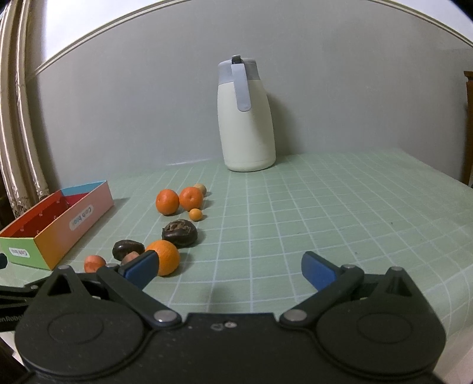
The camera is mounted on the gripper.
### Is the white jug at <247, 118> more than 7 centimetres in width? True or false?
true

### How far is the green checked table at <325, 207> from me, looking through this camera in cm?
~31.6 centimetres

